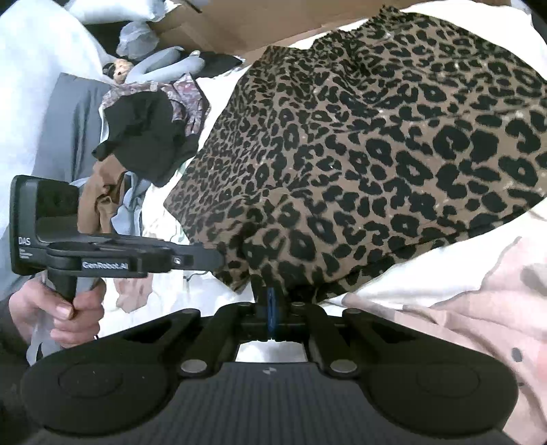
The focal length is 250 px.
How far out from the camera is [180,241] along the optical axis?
1.318ft

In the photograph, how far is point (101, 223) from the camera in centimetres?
56.9

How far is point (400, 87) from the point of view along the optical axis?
20.8cm

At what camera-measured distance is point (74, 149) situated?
0.623 metres

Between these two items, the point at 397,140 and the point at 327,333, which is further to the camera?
the point at 397,140

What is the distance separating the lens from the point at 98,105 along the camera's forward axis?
0.638 m

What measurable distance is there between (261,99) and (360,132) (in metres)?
0.207

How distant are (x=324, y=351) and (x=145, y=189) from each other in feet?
2.022

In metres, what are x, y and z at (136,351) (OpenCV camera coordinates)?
(-0.038, 0.033, 0.059)

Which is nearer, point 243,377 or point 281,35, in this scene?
point 243,377

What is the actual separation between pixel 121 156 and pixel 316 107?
20.78 inches

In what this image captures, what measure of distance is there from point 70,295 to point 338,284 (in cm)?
24.9

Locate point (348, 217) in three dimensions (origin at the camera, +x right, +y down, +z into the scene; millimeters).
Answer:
(64, -13, 205)

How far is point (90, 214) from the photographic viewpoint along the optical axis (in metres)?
0.576

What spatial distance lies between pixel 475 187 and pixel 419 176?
0.049 m

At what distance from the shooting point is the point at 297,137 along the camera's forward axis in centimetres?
27.6

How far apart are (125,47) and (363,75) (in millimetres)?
841

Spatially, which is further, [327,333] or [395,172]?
[395,172]

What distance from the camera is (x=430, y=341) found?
2.47 inches

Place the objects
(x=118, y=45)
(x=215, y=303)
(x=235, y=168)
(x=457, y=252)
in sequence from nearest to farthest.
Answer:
1. (x=457, y=252)
2. (x=215, y=303)
3. (x=235, y=168)
4. (x=118, y=45)

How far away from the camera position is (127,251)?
0.173 metres

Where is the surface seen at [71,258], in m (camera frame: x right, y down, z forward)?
(-0.150, 0.018, 0.147)

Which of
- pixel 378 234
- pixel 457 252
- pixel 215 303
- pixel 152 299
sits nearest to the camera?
pixel 457 252
